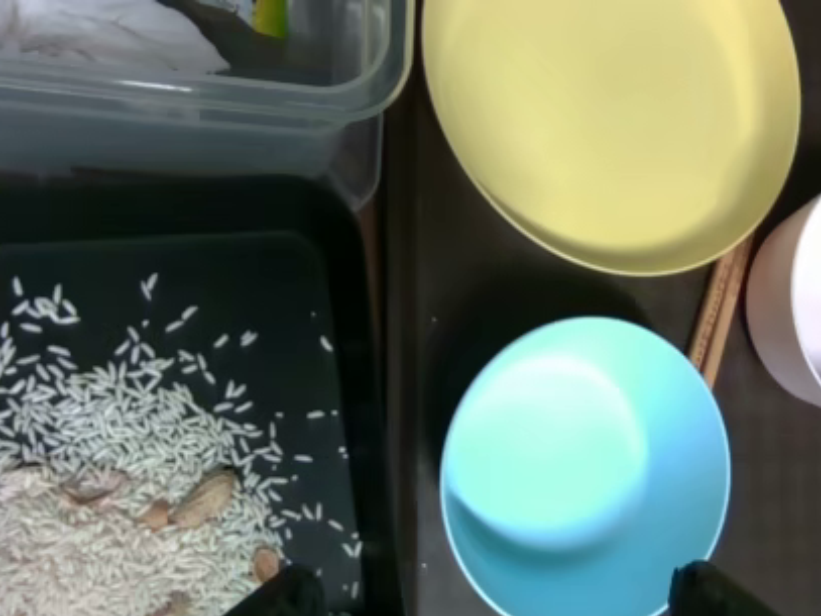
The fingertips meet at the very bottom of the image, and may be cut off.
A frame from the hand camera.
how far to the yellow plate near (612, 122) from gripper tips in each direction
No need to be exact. right: 5 centimetres, up: 4 centimetres and forward: 25 centimetres
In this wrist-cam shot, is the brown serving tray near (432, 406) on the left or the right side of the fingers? left
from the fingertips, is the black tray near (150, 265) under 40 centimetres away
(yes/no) yes
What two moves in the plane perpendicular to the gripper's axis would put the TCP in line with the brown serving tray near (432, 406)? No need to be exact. left: 3 centimetres and down: 6 centimetres
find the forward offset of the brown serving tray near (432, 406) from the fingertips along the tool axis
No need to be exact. 17 centimetres
